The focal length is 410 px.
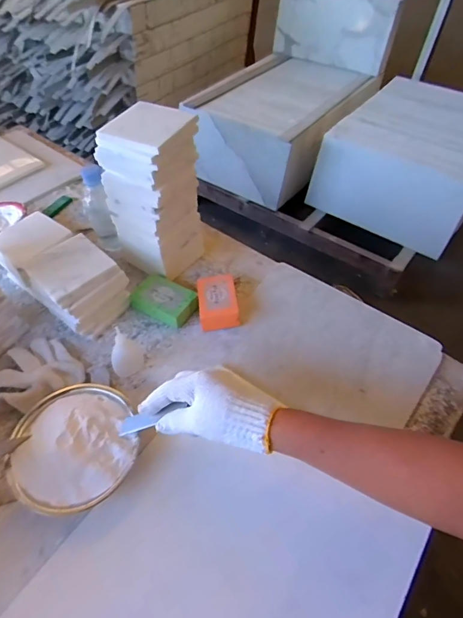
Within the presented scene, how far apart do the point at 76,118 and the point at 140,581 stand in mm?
2264

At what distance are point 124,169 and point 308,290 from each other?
1.102 ft

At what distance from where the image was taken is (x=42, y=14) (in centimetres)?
177.9

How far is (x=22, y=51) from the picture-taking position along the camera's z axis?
2.08 m

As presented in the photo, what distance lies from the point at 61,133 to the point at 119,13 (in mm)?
696

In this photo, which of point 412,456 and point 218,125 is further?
point 218,125

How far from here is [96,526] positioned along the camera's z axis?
441mm

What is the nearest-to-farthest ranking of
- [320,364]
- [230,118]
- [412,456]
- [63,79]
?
[412,456]
[320,364]
[230,118]
[63,79]

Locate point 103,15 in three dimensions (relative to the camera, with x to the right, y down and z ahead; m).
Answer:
(-0.575, -1.318, 1.810)

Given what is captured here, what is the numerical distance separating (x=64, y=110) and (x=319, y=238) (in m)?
1.51

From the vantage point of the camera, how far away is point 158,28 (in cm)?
198.7

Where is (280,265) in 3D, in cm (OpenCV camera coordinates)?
(8.6, -7.7, 72.9)

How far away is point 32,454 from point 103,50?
197.9cm

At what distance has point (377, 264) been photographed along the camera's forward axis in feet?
5.68

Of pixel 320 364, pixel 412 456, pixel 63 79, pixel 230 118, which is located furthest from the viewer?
pixel 63 79

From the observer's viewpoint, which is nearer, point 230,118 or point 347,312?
point 347,312

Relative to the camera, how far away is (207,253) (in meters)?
0.76

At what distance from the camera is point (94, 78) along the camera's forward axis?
6.250ft

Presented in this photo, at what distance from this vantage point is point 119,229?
2.199 feet

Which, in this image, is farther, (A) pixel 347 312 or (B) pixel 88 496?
(A) pixel 347 312

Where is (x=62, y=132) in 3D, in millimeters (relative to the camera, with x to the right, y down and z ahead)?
(-932, -974, 2218)

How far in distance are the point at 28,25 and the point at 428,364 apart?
235.2 centimetres

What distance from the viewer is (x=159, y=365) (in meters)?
0.60
